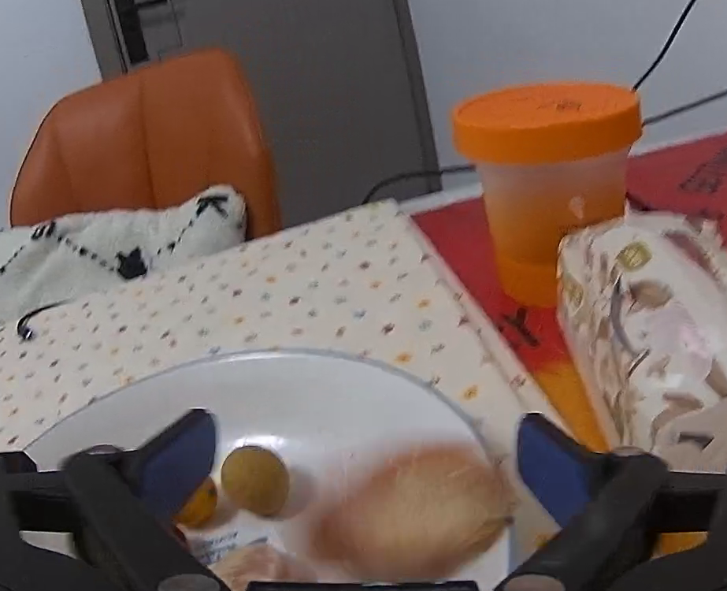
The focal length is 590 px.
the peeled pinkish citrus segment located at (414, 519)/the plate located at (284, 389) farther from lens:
The plate.
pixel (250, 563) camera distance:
16.6 cm.
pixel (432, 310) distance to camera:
30.7 cm.
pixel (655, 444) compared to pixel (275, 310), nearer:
Pixel (655, 444).
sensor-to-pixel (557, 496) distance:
10.3 cm.
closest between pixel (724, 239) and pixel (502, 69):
Pixel (724, 239).
